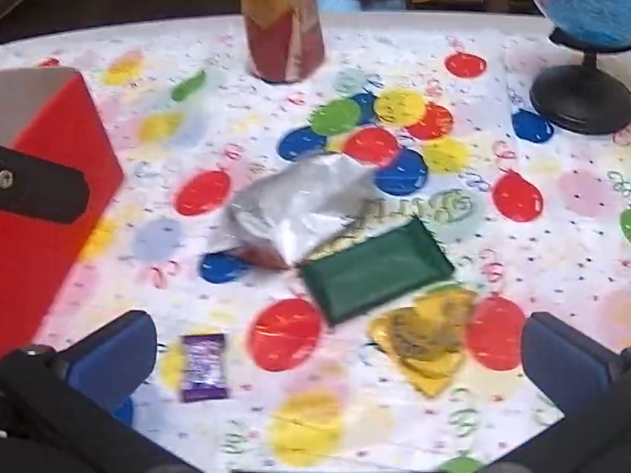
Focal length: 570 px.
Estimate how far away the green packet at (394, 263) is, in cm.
35.8
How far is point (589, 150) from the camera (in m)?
0.417
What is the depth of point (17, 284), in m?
0.315
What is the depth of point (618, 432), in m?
0.064
